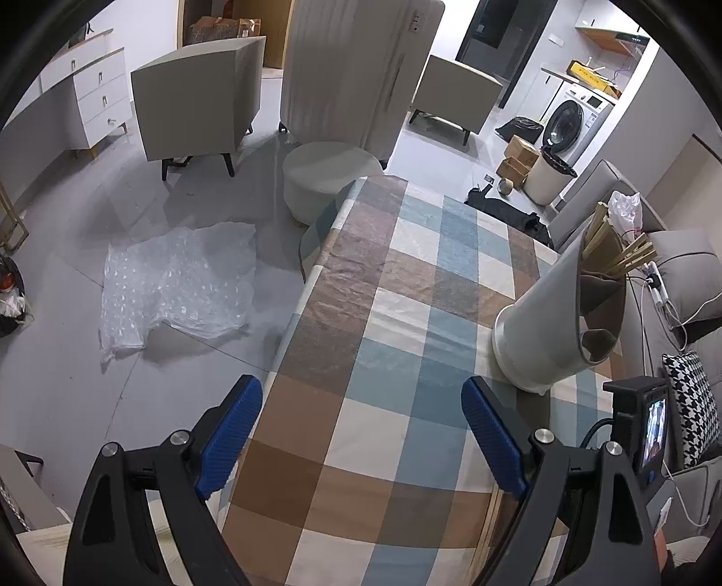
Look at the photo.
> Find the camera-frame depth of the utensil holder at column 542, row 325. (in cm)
About 21.7 cm from the camera.
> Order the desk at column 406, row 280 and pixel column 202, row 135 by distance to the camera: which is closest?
The desk at column 406, row 280, it seems.
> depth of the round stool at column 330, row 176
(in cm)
Roughly 64.3 cm from the viewpoint.
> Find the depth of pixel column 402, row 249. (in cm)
Pixel column 402, row 249 sits about 33.8 cm away.
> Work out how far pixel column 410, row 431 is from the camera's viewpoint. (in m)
Roughly 0.234 m from the viewpoint.
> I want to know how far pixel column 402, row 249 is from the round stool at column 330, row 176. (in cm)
Around 42.0 cm, point to point.
